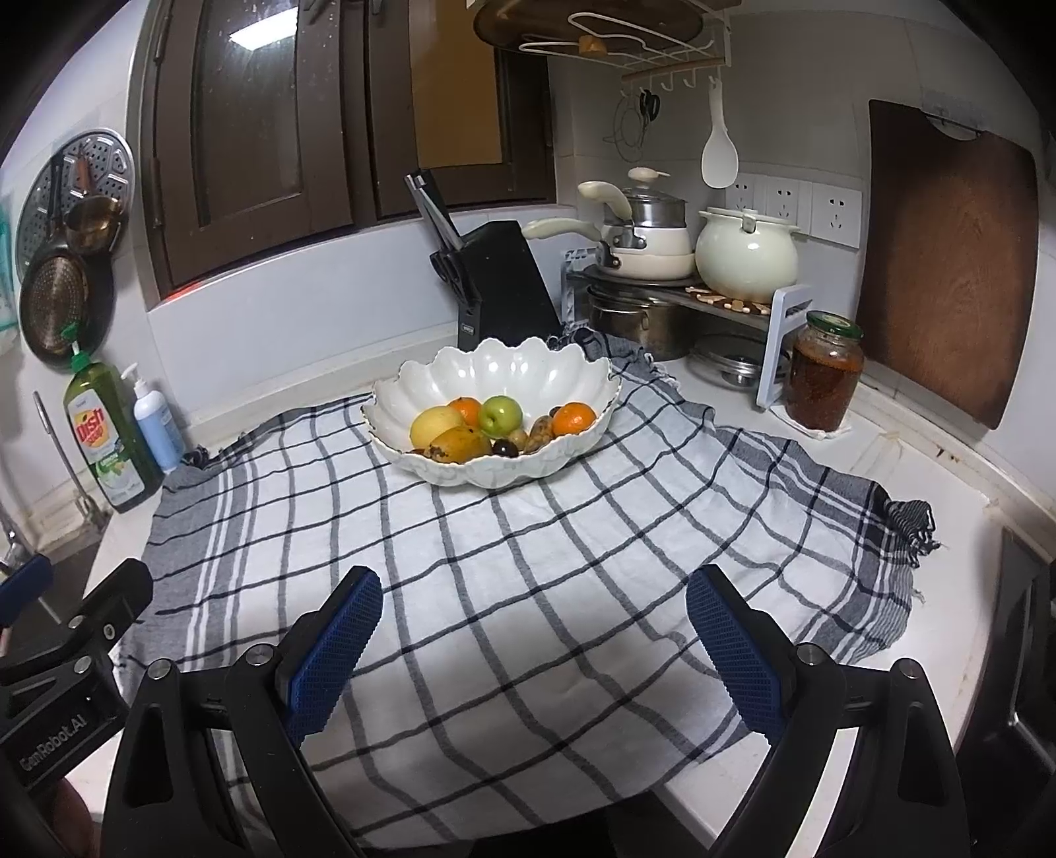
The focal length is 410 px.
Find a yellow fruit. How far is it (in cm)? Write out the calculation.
Location: (436, 426)
Edge pixels: (409, 439), (456, 409)
Size in pixels = sqrt((456 - 409)^2 + (439 - 409)^2) = 56 px
Actual size: about 5.9 cm
Depth = focal length * actual size / size in pixels = 410 * 5.9 / 56 = 43.2 cm
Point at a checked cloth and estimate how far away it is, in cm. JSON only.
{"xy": [528, 581], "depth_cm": 30.8}
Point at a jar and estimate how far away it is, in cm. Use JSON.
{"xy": [822, 373], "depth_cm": 40.8}
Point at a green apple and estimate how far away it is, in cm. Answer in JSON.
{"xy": [500, 414], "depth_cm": 43.6}
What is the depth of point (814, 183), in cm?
40.3
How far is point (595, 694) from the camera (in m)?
0.226
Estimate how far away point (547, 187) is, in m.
0.705
